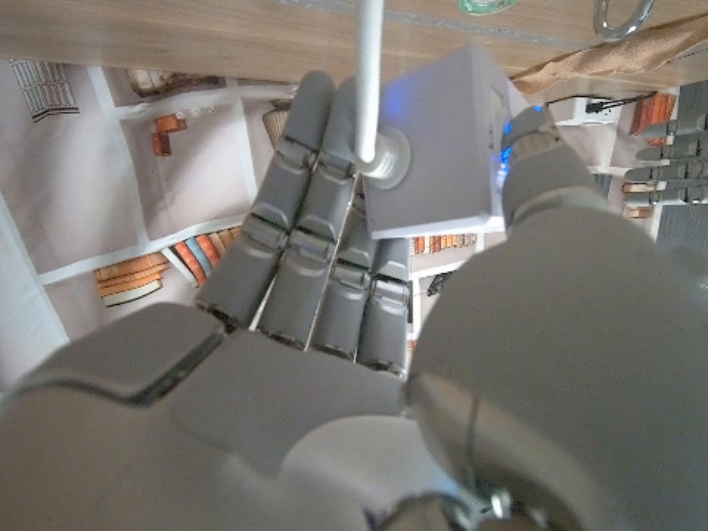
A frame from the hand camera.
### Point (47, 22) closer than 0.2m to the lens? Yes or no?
no

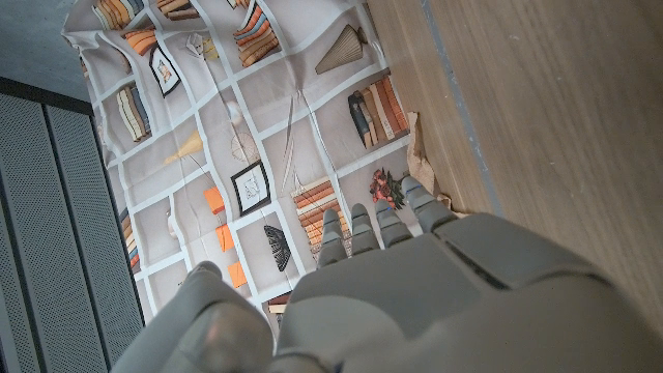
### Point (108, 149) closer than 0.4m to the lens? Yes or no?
no

